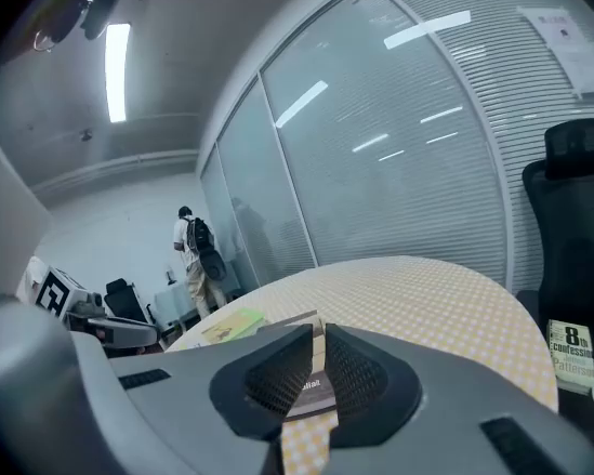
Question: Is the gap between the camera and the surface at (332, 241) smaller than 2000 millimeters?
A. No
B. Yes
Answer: B

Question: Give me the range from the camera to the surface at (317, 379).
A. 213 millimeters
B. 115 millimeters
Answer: A

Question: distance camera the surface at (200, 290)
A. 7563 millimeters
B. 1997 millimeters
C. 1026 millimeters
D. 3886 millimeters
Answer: B

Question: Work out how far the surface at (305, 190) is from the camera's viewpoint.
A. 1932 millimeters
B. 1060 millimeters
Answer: B

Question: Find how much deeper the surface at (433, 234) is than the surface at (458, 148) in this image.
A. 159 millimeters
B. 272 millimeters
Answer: A

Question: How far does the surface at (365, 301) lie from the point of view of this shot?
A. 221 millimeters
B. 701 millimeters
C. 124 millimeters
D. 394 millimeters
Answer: D

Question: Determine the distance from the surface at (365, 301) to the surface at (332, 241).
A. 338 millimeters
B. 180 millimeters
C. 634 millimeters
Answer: C

